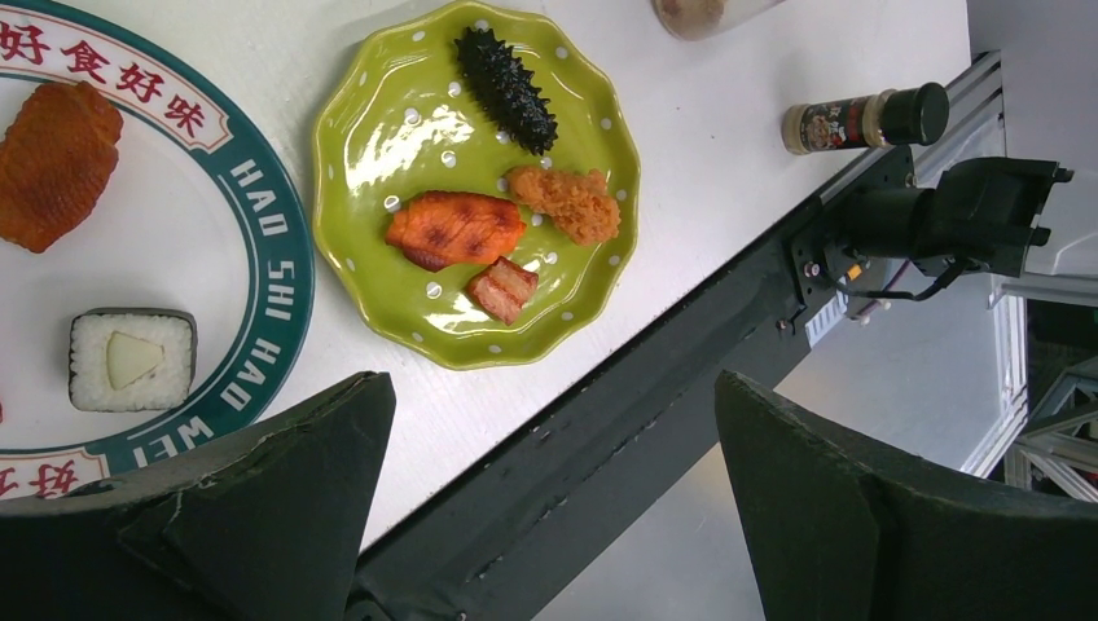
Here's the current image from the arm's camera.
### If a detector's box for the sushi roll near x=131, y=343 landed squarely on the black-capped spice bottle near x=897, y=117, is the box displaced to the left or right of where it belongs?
Right

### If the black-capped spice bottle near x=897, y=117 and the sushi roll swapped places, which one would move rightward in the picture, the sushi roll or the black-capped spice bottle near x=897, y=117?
The sushi roll

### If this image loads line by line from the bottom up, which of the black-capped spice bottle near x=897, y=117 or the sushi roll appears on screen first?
The sushi roll

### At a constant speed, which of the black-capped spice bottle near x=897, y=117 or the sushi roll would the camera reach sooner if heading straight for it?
The sushi roll

